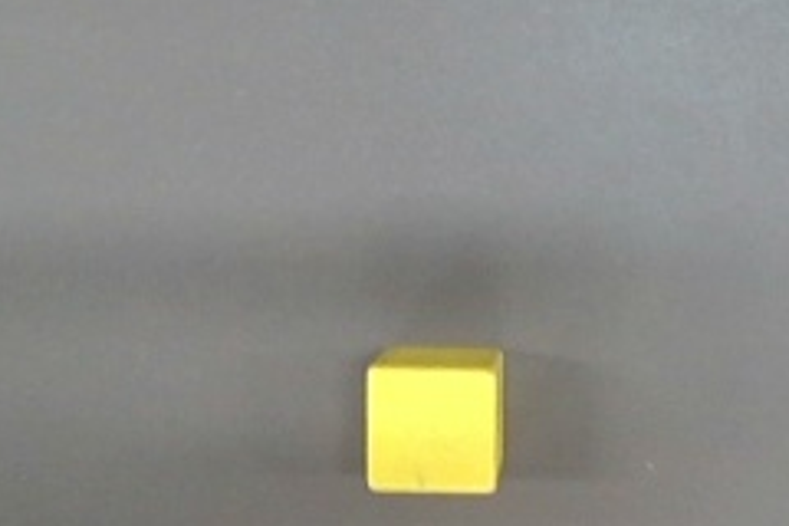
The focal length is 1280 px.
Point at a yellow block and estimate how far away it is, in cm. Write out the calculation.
Location: (432, 392)
Opposite edges: (369, 419), (501, 419)
Span in the image = 501 − 369 = 132 px
Physical span ≈ 5.1 cm
Depth = focal length × physical span / span in the image = 1280 × 5.1 / 132 = 49.5 cm
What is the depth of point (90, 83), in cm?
51.9
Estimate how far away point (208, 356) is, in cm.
53.5
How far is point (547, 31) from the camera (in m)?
0.512
